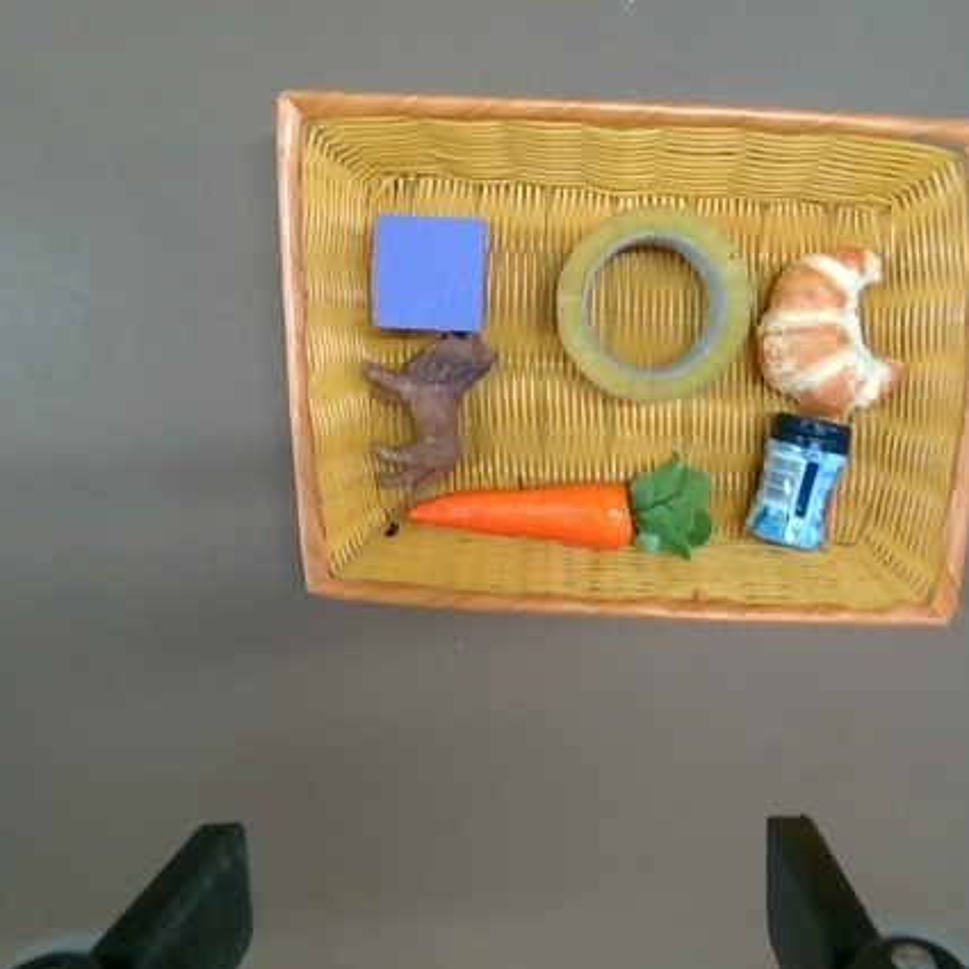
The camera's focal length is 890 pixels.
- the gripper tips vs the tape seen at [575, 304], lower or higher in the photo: lower
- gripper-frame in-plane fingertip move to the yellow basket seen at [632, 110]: right 4.8 centimetres; up 23.6 centimetres
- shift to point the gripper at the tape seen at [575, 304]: right 1.8 centimetres; up 13.8 centimetres
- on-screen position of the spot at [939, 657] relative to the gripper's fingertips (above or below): above
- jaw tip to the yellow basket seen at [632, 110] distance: 41.0 centimetres
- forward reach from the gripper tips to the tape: 36.1 centimetres
